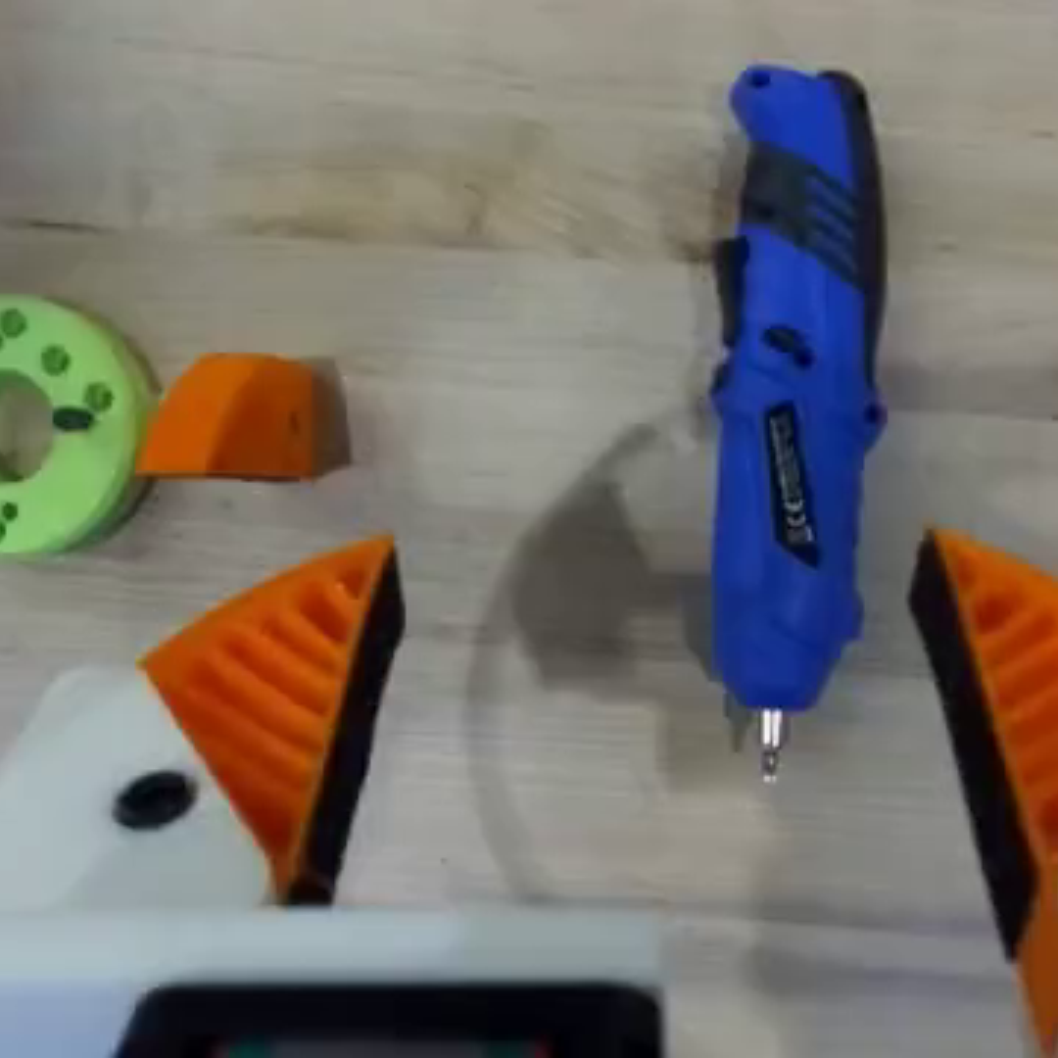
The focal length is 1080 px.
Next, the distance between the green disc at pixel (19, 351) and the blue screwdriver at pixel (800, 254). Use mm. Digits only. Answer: 258
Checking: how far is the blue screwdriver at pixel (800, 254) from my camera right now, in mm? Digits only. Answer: 331
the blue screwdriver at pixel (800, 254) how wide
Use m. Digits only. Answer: 0.053
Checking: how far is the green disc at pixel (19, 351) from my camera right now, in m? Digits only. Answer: 0.356
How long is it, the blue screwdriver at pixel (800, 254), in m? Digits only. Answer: 0.198
